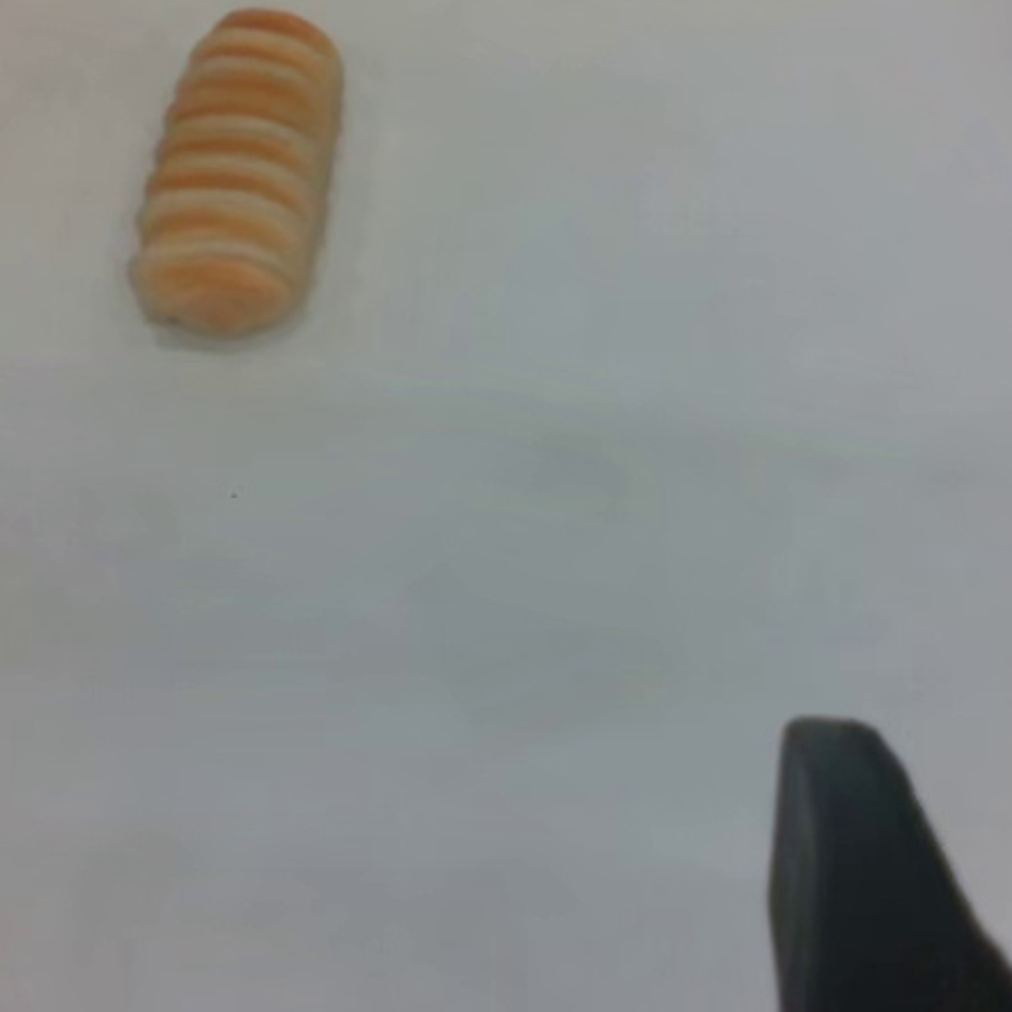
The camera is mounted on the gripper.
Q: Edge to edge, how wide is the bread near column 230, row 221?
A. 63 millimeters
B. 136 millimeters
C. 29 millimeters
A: A.
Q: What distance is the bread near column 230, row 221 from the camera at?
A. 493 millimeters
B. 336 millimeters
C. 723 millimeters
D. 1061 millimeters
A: A.
